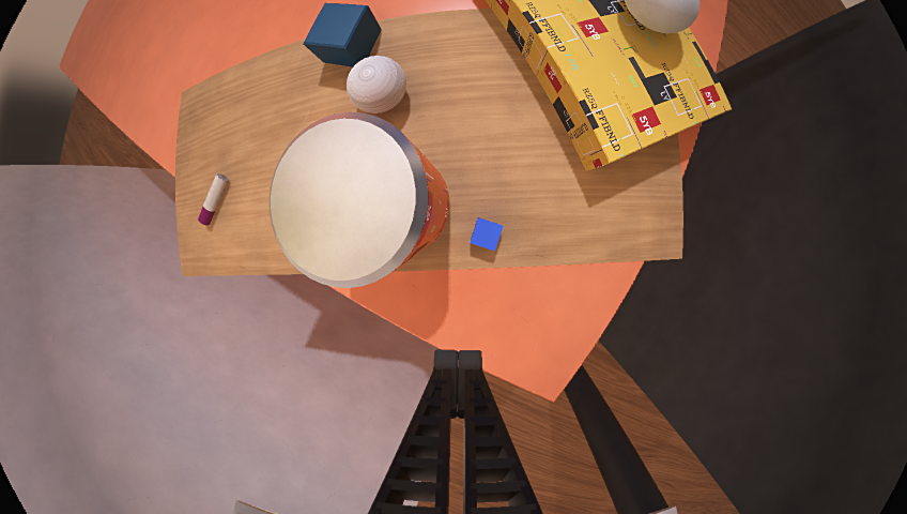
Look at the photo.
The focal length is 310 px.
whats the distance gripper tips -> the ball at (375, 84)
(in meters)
approx 0.168 m
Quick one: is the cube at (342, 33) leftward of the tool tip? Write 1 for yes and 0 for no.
1
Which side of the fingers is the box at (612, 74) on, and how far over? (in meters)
It's 0.098 m right.
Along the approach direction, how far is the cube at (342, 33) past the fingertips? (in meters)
Still 0.165 m.
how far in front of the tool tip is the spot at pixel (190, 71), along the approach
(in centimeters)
23.4 cm more.
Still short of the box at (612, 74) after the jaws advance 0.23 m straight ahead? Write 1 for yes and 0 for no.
0
